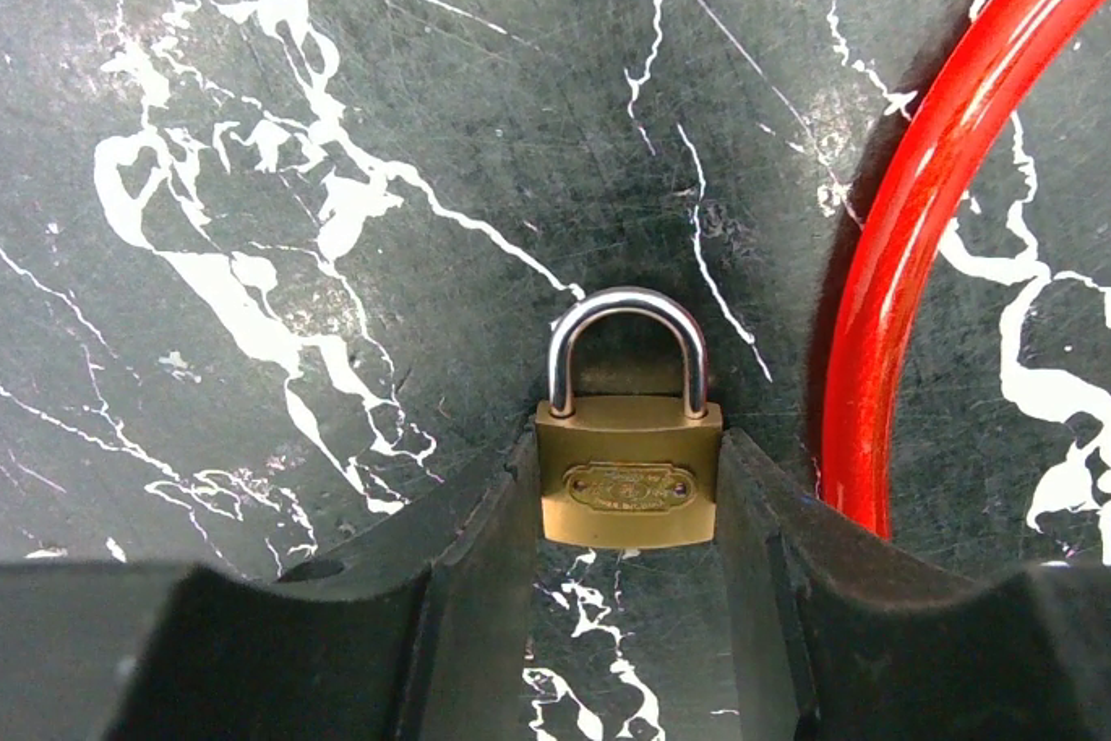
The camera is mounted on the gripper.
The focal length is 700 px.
In reality, the brass padlock seen at column 625, row 448 is 4 cm wide.
From where the picture was taken, the brass padlock seen at column 625, row 448 is about 14 cm away.
